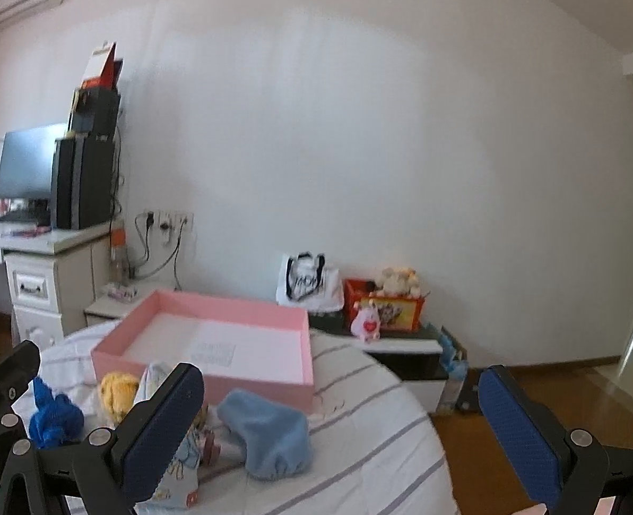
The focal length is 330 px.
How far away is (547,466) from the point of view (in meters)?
0.056

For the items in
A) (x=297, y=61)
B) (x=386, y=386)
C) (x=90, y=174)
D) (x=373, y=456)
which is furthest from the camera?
(x=297, y=61)

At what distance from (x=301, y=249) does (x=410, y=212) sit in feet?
1.822

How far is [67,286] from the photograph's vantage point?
0.949m

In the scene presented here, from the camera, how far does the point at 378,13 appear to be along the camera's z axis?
130.0 centimetres

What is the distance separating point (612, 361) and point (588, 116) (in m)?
2.212

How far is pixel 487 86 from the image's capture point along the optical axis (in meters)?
1.415

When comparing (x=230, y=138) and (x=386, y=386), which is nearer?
(x=386, y=386)

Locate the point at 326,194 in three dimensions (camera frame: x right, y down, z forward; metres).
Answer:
(0.042, -0.290, 1.479)

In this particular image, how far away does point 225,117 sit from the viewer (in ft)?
4.494

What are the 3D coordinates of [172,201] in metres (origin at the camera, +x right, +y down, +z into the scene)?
(-0.680, -0.267, 1.425)

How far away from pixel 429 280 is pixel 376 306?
1.335 ft

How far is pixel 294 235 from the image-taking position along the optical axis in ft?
4.949

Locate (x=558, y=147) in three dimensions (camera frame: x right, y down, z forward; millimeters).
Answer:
(1455, -696, 1512)

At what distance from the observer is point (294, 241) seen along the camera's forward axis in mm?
1514

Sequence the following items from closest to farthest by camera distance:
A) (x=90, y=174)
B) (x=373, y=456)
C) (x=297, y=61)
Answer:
1. (x=373, y=456)
2. (x=90, y=174)
3. (x=297, y=61)

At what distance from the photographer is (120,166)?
1362 millimetres

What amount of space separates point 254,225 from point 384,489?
1329 mm

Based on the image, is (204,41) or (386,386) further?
(204,41)

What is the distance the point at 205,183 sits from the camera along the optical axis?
142.5cm

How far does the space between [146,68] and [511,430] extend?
180.3cm

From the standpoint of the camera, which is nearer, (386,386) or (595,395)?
(386,386)

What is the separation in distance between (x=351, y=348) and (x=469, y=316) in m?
1.387
